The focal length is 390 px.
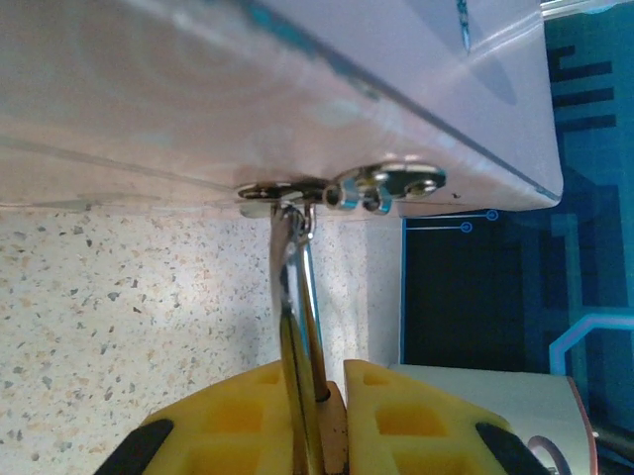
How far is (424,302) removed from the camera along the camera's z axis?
24.69 inches

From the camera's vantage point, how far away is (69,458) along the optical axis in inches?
4.78

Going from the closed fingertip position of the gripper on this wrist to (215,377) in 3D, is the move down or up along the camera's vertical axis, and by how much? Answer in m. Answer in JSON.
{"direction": "down", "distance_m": 0.034}

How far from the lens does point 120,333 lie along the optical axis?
0.139m

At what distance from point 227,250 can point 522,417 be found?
0.343 meters

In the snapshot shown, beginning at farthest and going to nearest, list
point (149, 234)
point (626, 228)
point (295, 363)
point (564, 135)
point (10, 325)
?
point (564, 135)
point (626, 228)
point (149, 234)
point (10, 325)
point (295, 363)

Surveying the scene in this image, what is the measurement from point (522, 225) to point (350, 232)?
35.8 centimetres

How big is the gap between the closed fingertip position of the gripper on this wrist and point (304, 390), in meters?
0.034

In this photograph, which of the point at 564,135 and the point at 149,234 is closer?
the point at 149,234

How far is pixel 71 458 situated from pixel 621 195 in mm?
674

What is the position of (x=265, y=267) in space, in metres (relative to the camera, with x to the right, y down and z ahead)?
(-0.030, 0.018, 0.231)

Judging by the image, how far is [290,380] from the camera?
0.061m

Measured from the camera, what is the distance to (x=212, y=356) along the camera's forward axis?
185mm

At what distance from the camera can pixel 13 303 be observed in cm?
10.8

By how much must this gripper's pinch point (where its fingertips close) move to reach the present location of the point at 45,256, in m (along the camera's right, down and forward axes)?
(-0.084, -0.028, 0.023)

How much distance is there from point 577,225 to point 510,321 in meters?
0.170

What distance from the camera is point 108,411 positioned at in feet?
0.440

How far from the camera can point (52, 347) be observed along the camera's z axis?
0.118 metres

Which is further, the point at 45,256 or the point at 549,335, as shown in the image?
the point at 549,335

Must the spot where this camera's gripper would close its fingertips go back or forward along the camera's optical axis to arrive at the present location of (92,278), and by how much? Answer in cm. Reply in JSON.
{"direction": "forward", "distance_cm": 3.7}

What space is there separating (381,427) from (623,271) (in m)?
0.618

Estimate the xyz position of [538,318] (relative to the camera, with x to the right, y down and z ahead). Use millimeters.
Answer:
(322, 118, 557)

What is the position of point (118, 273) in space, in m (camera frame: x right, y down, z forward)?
(-0.072, 0.013, 0.139)

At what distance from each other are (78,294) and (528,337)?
594 millimetres

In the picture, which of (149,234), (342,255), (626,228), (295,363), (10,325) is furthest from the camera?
(626,228)

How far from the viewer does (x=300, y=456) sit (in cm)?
6.1
